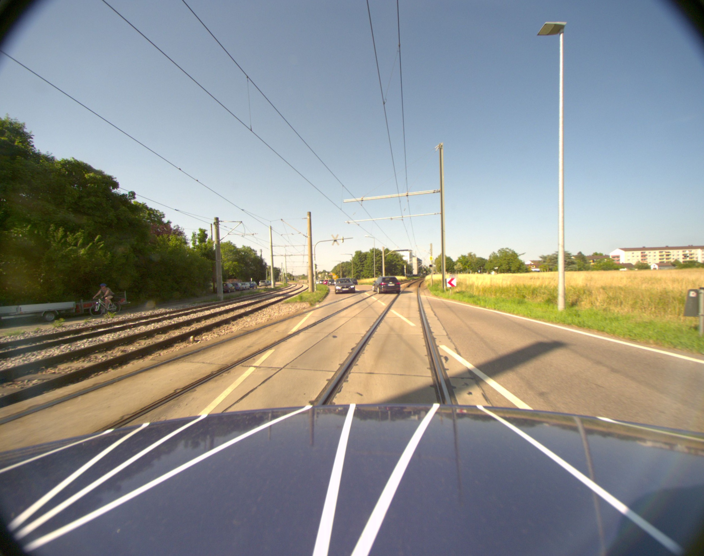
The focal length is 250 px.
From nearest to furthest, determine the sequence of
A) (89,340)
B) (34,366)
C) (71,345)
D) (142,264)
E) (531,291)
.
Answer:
(34,366) → (71,345) → (89,340) → (531,291) → (142,264)

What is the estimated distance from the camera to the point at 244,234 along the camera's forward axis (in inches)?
867

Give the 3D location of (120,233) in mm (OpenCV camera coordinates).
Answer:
(-17607, -3562, 18718)

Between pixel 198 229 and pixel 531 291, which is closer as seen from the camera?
pixel 531 291

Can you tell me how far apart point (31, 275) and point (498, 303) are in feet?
80.4

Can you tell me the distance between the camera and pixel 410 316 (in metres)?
9.29

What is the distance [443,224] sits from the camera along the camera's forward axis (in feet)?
58.0

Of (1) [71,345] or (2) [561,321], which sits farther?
(1) [71,345]

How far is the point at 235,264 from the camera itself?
69.6 metres

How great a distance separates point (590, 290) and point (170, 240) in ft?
113

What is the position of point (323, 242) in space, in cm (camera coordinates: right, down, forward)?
(-321, -406, 2604)

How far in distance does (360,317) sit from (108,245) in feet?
63.3

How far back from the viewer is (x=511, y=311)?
8.40m

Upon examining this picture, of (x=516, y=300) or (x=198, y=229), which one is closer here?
(x=516, y=300)

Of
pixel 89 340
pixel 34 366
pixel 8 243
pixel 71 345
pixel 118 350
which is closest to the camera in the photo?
pixel 34 366

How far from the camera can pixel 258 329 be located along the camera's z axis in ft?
26.4

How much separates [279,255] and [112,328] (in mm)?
34044

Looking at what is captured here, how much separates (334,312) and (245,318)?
420 centimetres

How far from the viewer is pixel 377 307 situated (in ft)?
39.4

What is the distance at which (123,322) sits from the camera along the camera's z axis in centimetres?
1159

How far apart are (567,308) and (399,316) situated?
509 centimetres

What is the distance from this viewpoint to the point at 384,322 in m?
8.27

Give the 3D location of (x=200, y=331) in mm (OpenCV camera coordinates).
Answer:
(-5556, 1854, 8989)
